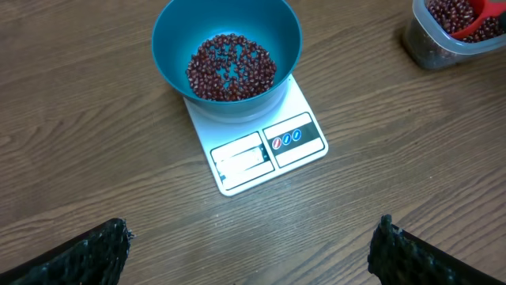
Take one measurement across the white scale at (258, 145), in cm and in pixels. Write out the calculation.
True span ≈ 15.2 cm
Edges: (203, 149), (309, 107)
Apparent span = sqrt((309 - 203)^2 + (149 - 107)^2) = 114 px
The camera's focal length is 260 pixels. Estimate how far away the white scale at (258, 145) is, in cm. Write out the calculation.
Distance = focal length * true span / apparent span = 260 * 15.2 / 114 = 34.7 cm
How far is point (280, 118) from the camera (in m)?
0.340
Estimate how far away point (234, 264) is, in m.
0.303
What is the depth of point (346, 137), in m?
0.357
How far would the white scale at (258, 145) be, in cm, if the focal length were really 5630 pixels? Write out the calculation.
Distance = focal length * true span / apparent span = 5630 * 15.2 / 114 = 750.7 cm
